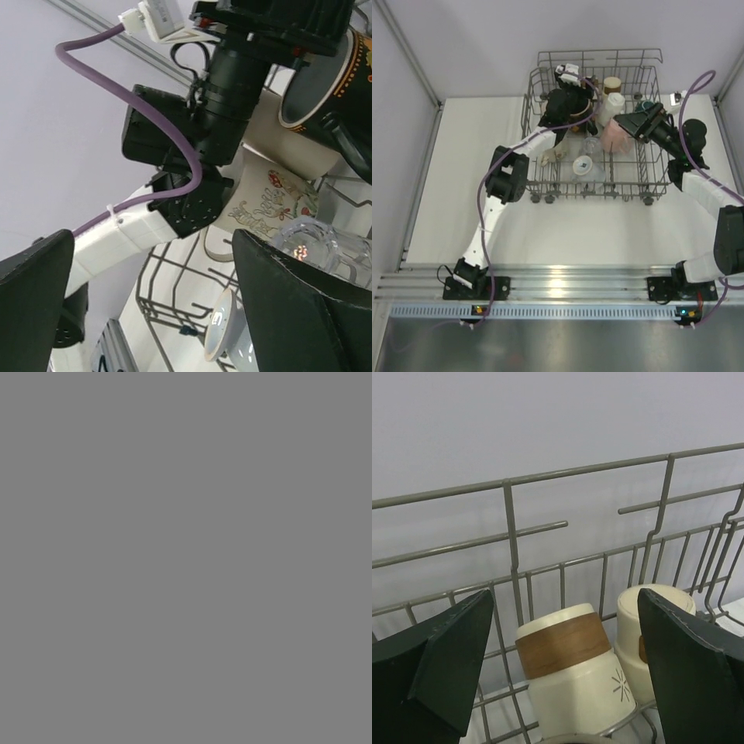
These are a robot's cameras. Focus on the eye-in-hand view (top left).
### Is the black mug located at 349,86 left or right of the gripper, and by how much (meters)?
Right by 0.165 m

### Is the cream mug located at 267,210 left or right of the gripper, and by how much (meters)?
Right by 0.128 m

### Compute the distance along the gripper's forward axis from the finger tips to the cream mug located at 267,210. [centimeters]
13.3 cm

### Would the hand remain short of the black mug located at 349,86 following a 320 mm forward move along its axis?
No

